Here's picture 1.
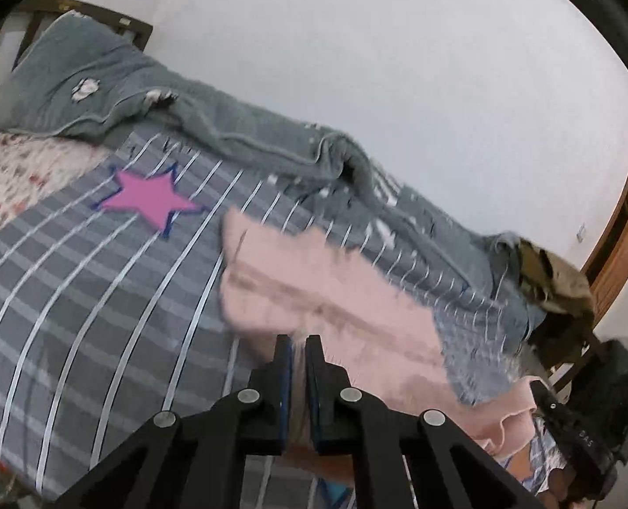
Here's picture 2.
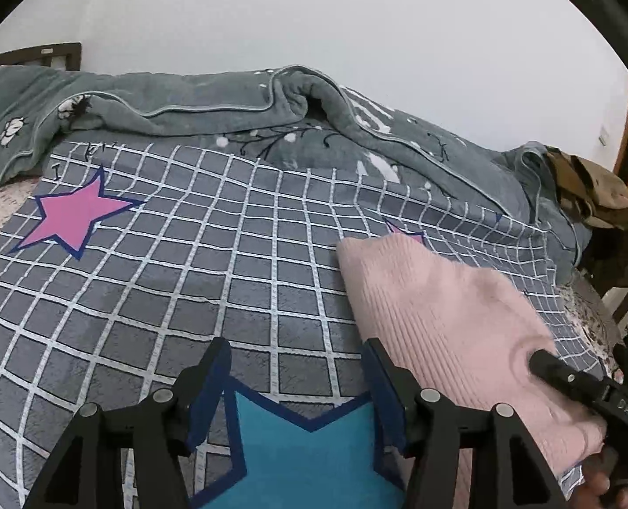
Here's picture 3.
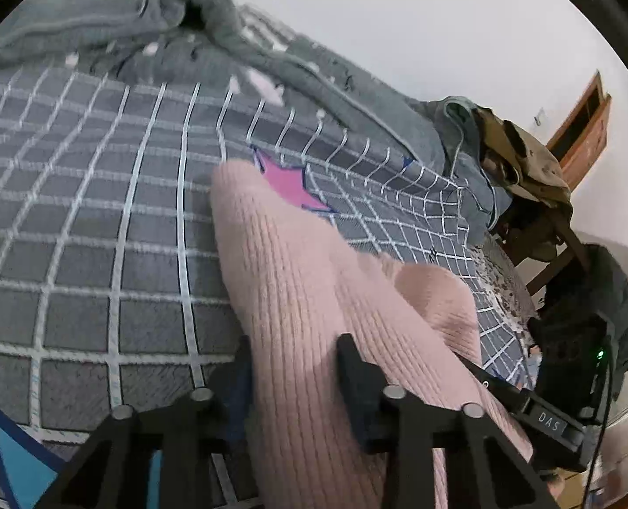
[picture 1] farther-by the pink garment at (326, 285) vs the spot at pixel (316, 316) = 5 centimetres
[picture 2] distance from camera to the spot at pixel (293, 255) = 29 centimetres
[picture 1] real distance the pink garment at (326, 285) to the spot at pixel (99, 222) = 30 centimetres
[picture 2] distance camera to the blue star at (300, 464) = 12 centimetres
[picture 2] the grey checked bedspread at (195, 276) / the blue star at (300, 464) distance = 18 centimetres
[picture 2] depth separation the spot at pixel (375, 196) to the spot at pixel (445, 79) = 23 centimetres
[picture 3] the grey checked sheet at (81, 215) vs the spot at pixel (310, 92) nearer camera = the grey checked sheet at (81, 215)
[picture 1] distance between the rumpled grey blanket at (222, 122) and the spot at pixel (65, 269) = 43 centimetres
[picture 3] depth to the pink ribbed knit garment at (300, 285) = 12 centimetres
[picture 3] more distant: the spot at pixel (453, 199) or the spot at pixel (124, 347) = the spot at pixel (453, 199)
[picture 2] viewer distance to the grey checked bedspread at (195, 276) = 22 centimetres
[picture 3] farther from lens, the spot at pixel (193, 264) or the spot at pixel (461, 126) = the spot at pixel (461, 126)
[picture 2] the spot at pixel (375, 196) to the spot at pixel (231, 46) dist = 65 centimetres
